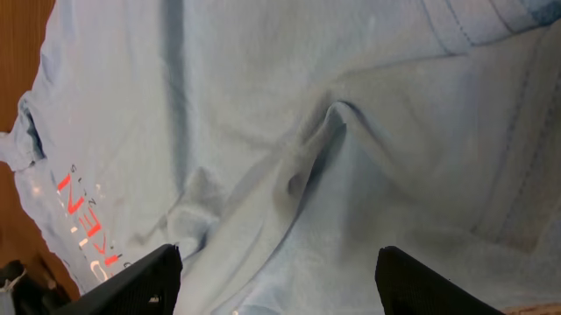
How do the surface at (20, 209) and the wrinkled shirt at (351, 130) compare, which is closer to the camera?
wrinkled shirt at (351, 130)
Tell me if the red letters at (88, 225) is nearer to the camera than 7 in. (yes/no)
No.
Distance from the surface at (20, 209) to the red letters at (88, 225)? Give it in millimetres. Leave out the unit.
344
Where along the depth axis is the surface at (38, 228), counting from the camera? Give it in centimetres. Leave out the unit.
54.8
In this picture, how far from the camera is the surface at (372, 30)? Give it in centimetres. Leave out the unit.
11.7
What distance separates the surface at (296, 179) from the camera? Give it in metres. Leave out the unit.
0.158
